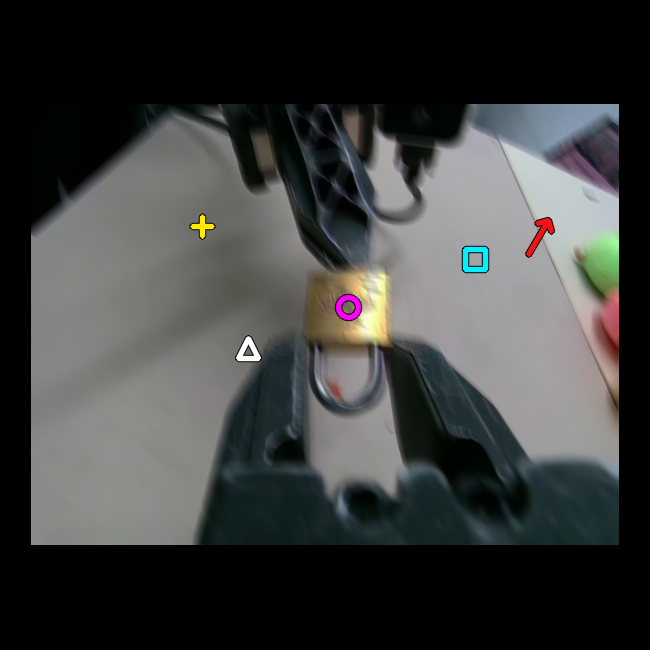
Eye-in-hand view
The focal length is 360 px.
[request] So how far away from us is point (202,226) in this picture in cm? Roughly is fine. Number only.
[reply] 23
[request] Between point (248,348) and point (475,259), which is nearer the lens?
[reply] point (248,348)
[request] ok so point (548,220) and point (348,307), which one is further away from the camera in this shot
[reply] point (548,220)
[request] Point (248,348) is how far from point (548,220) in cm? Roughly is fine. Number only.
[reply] 43
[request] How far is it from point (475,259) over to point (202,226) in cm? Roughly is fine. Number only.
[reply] 24
